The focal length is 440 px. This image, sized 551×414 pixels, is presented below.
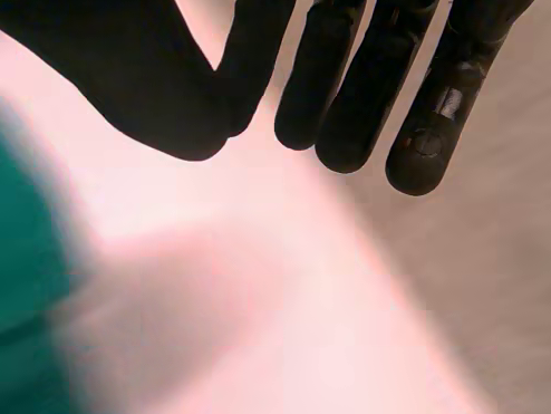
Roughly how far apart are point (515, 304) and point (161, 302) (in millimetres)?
415

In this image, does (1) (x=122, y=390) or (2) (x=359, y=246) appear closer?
(1) (x=122, y=390)

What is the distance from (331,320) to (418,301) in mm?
199

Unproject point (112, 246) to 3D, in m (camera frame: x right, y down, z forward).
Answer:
(-0.116, 0.027, 0.313)

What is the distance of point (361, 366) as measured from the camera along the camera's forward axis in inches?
16.62

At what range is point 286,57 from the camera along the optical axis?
625 mm

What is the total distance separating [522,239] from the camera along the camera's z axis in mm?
499

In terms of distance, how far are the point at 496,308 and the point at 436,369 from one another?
0.338ft

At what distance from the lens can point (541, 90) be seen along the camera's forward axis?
1.521 feet

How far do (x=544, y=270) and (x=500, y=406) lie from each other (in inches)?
7.12

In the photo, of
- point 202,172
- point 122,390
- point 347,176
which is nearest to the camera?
point 122,390

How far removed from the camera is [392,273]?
22.66 inches

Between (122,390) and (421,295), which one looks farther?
(421,295)

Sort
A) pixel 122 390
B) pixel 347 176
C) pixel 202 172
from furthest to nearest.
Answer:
pixel 347 176, pixel 202 172, pixel 122 390

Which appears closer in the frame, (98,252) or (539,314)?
(98,252)

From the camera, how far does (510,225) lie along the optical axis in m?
0.504

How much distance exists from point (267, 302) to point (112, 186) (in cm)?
15.9

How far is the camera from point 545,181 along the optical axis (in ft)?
1.562

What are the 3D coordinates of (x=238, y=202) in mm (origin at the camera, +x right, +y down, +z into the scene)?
(-37, -5, 434)

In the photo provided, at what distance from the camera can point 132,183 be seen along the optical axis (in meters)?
0.355

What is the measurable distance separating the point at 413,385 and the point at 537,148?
0.946 feet

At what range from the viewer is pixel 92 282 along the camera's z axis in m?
0.293

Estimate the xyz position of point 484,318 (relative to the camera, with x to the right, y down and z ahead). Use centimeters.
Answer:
(25.3, 13.5, 53.6)
